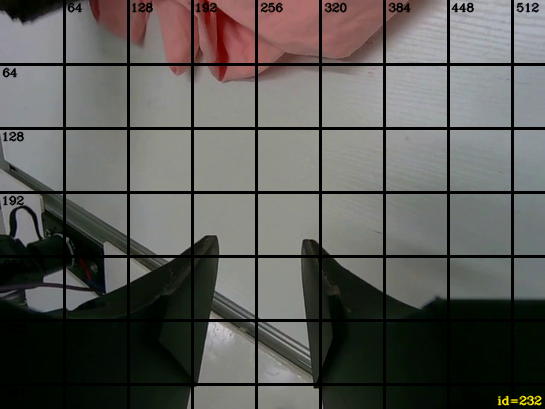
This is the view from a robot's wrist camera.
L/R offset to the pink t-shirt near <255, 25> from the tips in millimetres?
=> 8 millimeters to the left
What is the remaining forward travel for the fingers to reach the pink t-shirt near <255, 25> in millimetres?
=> Approx. 193 millimeters
